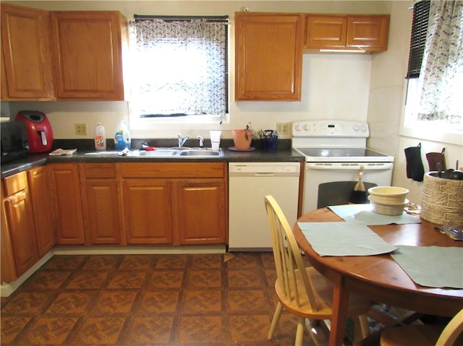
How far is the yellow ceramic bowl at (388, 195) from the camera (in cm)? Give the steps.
Opposite edges: (368, 192), (409, 192)
Physical span ≈ 19.8 cm
Span in pixels = 409 − 368 = 41 px
Focal length ≈ 330 px
Distance = focal length × physical span / span in pixels = 330 × 19.8 / 41 = 159.4 cm
